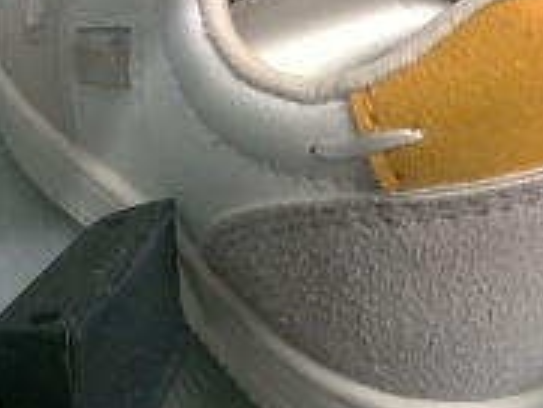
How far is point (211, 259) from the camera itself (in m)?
0.088

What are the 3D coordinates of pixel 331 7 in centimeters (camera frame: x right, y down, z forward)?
(0.8, -2.7, 9.1)

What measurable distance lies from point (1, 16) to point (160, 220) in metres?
0.064

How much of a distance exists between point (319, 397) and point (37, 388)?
1.70 inches

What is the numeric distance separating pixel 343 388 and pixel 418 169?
40 millimetres

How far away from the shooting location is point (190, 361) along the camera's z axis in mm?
126

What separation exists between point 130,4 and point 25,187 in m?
0.071

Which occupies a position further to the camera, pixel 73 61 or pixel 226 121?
pixel 73 61

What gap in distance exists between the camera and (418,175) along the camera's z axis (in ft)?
0.224

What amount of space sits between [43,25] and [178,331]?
56 mm

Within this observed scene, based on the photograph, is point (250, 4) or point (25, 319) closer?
point (25, 319)

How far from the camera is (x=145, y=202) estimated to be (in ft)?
0.329

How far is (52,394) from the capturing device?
0.217 ft

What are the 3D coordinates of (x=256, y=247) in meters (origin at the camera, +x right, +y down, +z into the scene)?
(-0.002, 0.006, 0.083)

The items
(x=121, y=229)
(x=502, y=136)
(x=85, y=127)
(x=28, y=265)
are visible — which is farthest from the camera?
(x=28, y=265)

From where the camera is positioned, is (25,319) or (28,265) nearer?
(25,319)

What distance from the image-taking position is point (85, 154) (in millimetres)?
110

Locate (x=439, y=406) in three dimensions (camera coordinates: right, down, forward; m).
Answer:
(0.024, 0.029, 0.091)

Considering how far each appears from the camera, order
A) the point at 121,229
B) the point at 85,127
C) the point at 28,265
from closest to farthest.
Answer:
the point at 121,229
the point at 85,127
the point at 28,265

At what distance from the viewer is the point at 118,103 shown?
0.098m

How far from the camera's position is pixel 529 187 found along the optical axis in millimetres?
77

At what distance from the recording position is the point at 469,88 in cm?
6.5

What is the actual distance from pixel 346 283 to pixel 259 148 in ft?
0.070
